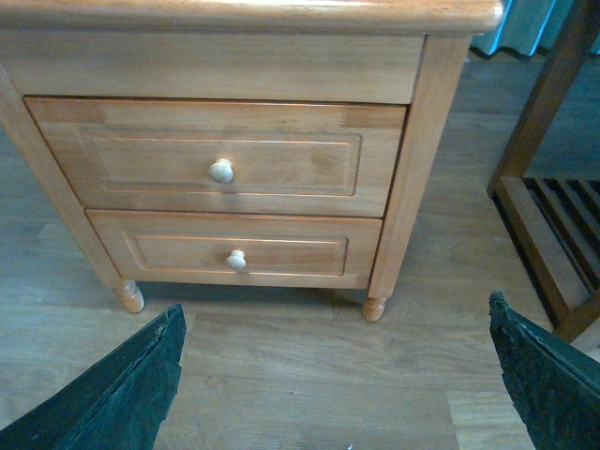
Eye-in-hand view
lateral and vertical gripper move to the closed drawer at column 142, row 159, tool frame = 18.0 centimeters to the left, then 6.6 centimeters down.
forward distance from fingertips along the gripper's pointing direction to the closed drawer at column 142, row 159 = 30.8 centimeters.
